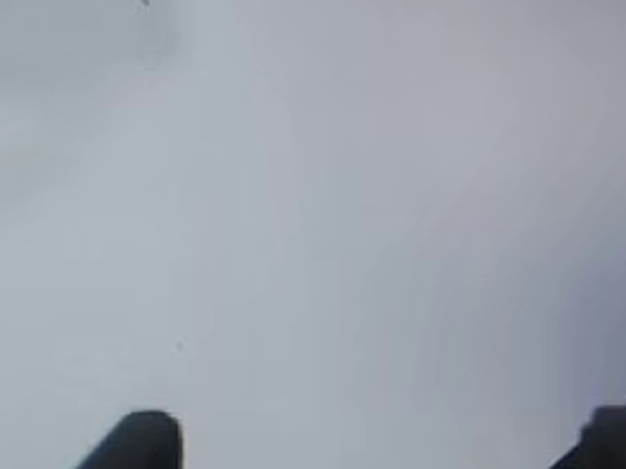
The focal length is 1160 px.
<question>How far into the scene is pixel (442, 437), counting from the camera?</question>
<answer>Around 261 mm</answer>
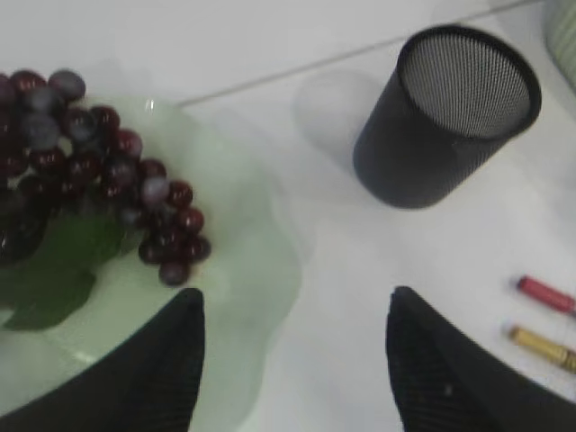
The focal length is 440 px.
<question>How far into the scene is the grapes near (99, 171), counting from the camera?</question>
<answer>Around 244 mm</answer>
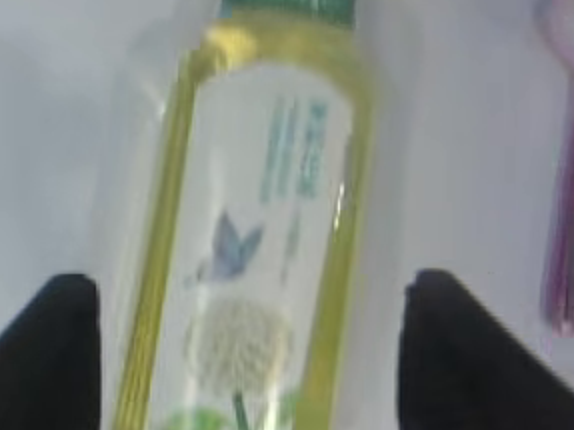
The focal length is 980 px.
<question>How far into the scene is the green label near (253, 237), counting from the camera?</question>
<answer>Around 263 mm</answer>
